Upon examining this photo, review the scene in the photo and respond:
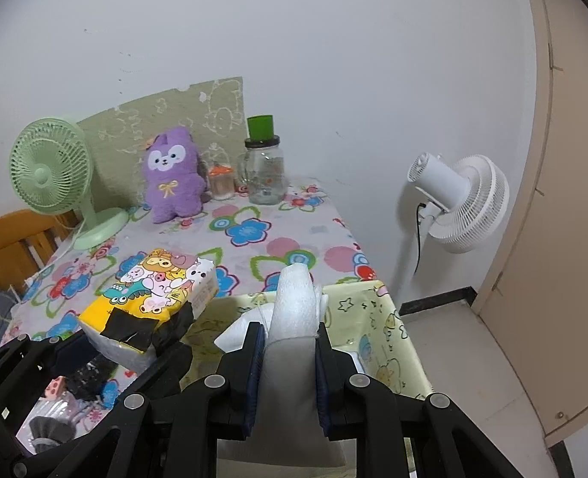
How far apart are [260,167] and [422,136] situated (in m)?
0.500

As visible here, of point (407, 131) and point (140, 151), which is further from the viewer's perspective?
point (407, 131)

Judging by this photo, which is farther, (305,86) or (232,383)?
(305,86)

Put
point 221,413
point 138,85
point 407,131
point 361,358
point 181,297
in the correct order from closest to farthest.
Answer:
point 221,413, point 181,297, point 361,358, point 138,85, point 407,131

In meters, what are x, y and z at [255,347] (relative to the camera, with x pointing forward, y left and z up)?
(0.094, 0.015, -0.041)

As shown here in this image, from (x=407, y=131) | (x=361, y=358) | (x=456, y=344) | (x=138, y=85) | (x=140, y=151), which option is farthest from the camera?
(x=456, y=344)

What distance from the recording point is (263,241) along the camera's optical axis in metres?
0.448

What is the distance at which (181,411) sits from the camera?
2.26 inches

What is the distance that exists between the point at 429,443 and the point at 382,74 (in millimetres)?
739

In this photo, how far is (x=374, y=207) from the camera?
78.4 cm

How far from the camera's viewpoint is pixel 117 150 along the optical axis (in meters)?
0.552

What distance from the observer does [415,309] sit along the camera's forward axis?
3.862 feet

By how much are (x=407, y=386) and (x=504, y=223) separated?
3.693 ft

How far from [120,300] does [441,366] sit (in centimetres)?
121.9

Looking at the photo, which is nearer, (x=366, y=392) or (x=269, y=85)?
(x=366, y=392)

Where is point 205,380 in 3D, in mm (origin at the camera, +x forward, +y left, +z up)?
(73, 29, -45)

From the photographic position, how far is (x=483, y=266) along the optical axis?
105.7cm

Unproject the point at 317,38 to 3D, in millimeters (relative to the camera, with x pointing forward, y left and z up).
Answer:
(501, -60, 486)

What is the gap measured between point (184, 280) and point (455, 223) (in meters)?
0.649

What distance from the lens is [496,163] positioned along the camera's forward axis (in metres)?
0.749

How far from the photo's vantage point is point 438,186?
1.891ft

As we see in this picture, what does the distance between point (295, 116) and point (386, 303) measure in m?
0.547

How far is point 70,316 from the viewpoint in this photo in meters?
0.306
